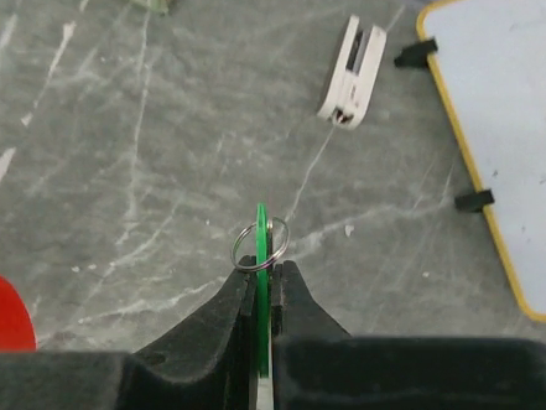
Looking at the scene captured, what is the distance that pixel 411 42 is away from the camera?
480 mm

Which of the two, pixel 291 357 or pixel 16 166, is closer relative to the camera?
pixel 291 357

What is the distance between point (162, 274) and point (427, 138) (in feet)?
0.877

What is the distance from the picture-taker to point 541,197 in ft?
1.312

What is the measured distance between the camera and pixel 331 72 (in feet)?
1.399

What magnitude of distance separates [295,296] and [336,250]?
28.6cm

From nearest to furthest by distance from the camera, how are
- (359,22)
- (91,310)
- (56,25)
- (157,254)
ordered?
(91,310)
(157,254)
(56,25)
(359,22)

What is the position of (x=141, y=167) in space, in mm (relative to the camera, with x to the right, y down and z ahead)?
(-99, -28, 371)

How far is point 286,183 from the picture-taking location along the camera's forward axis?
398 mm

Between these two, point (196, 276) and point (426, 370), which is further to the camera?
point (196, 276)

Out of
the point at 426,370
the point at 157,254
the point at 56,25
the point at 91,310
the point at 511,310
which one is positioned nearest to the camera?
the point at 426,370

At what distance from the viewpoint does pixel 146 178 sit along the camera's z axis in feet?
1.212

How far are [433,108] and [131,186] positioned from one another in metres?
0.287

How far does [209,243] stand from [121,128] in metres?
0.111

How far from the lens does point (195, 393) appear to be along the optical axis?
45 mm

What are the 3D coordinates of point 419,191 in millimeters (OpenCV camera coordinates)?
(130, -12, 428)

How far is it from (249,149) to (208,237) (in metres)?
0.081

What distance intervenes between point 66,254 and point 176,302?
0.082m

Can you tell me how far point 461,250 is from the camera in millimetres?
420

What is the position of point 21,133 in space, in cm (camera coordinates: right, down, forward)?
(-18.1, -5.2, 35.7)

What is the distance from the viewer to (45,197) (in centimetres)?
34.7

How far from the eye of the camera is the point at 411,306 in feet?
1.287

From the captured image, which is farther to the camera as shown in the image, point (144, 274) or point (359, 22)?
point (359, 22)
